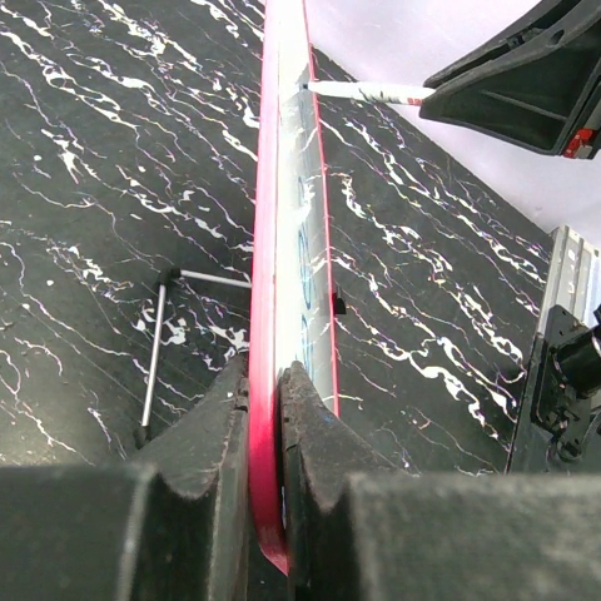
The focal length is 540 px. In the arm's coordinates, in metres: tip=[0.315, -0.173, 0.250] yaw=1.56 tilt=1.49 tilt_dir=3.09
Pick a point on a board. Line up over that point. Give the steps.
Board: at (293, 331)
Going straight down, the gripper lands at: (265, 370)
Gap right in the picture: about 0.001 m
Gap up in the picture: about 0.004 m
Picture right, in the arm's axes = (cos(yaw), sin(yaw)) = (cos(1.56), sin(1.56)) = (0.011, 1.000)
Picture up, in the arm's axes = (-sin(yaw), cos(yaw)) = (-1.000, 0.011)
Move = gap right * picture right + gap up * picture up = 0.001 * (0.011, 1.000) + 0.004 * (-1.000, 0.011) = (-0.004, 0.001) m
New position = tip + move = (0.315, -0.173) + (-0.004, 0.001) = (0.311, -0.172) m
Distance to move = sqrt((-0.004)^2 + 0.001^2) = 0.004 m
Lined up before moving (within 0.02 m)? 0.004 < 0.02, so yes
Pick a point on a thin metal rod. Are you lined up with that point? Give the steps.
Thin metal rod: at (145, 420)
Going straight down, the gripper lands at: (265, 370)
Gap right in the picture: about 0.020 m (as if seen from straight overhead; perspective puts the point's pixel left of the landing spot)
Gap up in the picture: about 0.076 m (as if seen from straight overhead; perspective puts the point's pixel below the landing spot)
Picture right, in the arm's axes = (cos(yaw), sin(yaw)) = (cos(1.56), sin(1.56)) = (0.011, 1.000)
Picture up, in the arm's axes = (-sin(yaw), cos(yaw)) = (-1.000, 0.011)
Move = gap right * picture right + gap up * picture up = 0.020 * (0.011, 1.000) + 0.076 * (-1.000, 0.011) = (-0.076, 0.021) m
New position = tip + move = (0.315, -0.173) + (-0.076, 0.021) = (0.239, -0.152) m
Distance to move = sqrt((-0.076)^2 + 0.021^2) = 0.079 m
Lined up (within 0.02 m)? 0.079 >= 0.02, so no
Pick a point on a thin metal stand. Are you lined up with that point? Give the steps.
Thin metal stand: at (175, 274)
Going straight down, the gripper lands at: (265, 370)
Gap right in the picture: about 0.028 m (as if seen from straight overhead; perspective puts the point's pixel left of the landing spot)
Gap up in the picture: about 0.207 m
Picture right, in the arm's axes = (cos(yaw), sin(yaw)) = (cos(1.56), sin(1.56)) = (0.011, 1.000)
Picture up, in the arm's axes = (-sin(yaw), cos(yaw)) = (-1.000, 0.011)
Move = gap right * picture right + gap up * picture up = 0.028 * (0.011, 1.000) + 0.207 * (-1.000, 0.011) = (-0.207, 0.030) m
New position = tip + move = (0.315, -0.173) + (-0.207, 0.030) = (0.108, -0.143) m
Distance to move = sqrt((-0.207)^2 + 0.030^2) = 0.209 m
Lined up (within 0.02 m)? 0.209 >= 0.02, so no
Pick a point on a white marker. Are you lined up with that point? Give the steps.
White marker: at (382, 93)
Going straight down, the gripper lands at: (265, 370)
Gap right in the picture: about 0.087 m
Gap up in the picture: about 0.215 m
Picture right, in the arm's axes = (cos(yaw), sin(yaw)) = (cos(1.56), sin(1.56)) = (0.011, 1.000)
Picture up, in the arm's axes = (-sin(yaw), cos(yaw)) = (-1.000, 0.011)
Move = gap right * picture right + gap up * picture up = 0.087 * (0.011, 1.000) + 0.215 * (-1.000, 0.011) = (-0.214, 0.089) m
New position = tip + move = (0.315, -0.173) + (-0.214, 0.089) = (0.101, -0.084) m
Distance to move = sqrt((-0.214)^2 + 0.089^2) = 0.232 m
Lined up (within 0.02 m)? 0.232 >= 0.02, so no
